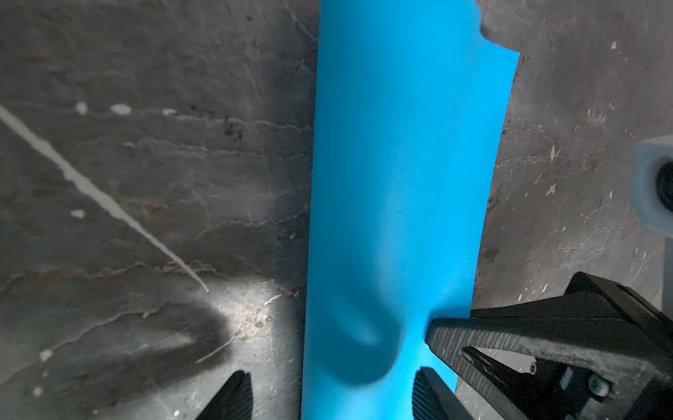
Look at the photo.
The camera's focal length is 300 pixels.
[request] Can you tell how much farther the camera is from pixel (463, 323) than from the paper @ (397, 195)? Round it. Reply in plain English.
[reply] The offset in depth of pixel (463, 323) relative to the paper @ (397, 195) is 5 centimetres.
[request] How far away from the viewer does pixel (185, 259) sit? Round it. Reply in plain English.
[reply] By my estimate, pixel (185, 259) is 9 centimetres from the camera.
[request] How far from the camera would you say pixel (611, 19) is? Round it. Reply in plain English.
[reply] The distance from the camera to pixel (611, 19) is 18 centimetres.
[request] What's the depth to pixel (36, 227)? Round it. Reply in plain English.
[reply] Pixel (36, 227) lies at roughly 7 centimetres from the camera.
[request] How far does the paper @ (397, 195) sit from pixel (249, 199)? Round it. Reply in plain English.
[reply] The paper @ (397, 195) lies at a distance from pixel (249, 199) of about 4 centimetres.
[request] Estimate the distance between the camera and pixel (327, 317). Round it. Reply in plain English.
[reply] The image puts pixel (327, 317) at a depth of 10 centimetres.
